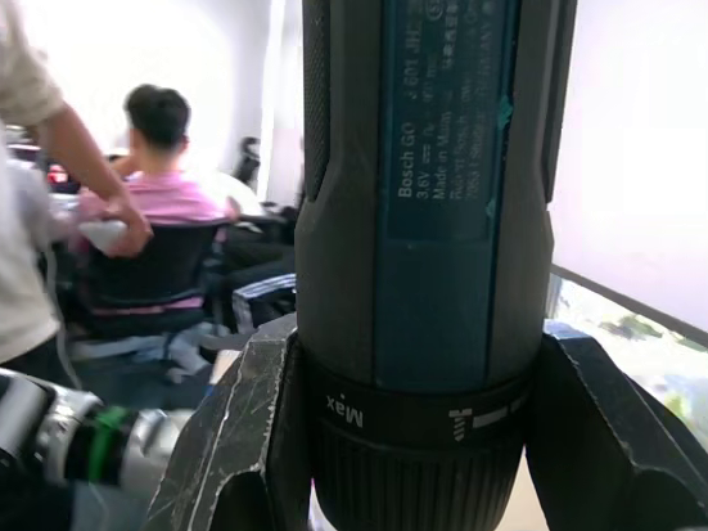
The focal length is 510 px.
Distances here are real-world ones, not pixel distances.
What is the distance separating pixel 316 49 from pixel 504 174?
2.9 centimetres

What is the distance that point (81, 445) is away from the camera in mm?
346

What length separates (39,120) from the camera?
87.6cm

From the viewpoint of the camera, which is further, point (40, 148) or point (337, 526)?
point (40, 148)

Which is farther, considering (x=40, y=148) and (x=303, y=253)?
(x=40, y=148)

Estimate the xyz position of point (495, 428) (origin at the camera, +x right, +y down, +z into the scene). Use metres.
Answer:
(0.021, 0.024, 0.073)

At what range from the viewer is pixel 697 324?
90.7cm

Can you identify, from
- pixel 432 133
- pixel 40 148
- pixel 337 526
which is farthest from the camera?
pixel 40 148

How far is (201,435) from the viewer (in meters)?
0.063

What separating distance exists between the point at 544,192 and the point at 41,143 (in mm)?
1042

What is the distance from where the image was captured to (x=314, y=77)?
0.065m

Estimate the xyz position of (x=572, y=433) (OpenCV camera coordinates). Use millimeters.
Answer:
(30, 23, 67)

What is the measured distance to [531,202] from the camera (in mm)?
63

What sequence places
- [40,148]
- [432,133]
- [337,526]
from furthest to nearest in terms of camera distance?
1. [40,148]
2. [337,526]
3. [432,133]

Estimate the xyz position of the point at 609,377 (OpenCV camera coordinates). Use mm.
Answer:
(35, 15, 67)

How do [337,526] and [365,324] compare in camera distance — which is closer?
[365,324]

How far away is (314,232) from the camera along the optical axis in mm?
69

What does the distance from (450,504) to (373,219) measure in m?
0.047

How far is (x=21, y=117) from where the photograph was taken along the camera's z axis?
0.866m

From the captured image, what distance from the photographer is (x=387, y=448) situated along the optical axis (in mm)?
72

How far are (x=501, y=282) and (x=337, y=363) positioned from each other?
0.083 feet

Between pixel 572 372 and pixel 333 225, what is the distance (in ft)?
0.127
